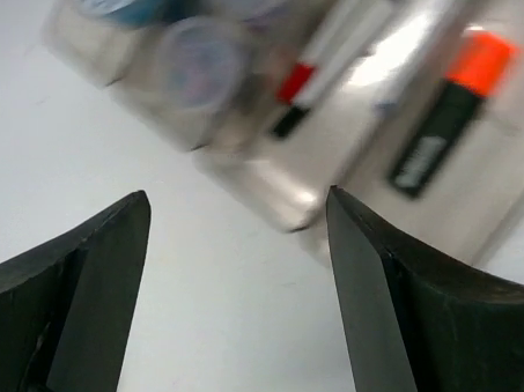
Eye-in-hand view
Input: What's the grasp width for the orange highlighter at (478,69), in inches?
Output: 0.9 in
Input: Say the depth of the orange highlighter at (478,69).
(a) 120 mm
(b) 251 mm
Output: b
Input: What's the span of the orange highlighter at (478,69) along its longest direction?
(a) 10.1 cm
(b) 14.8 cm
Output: a
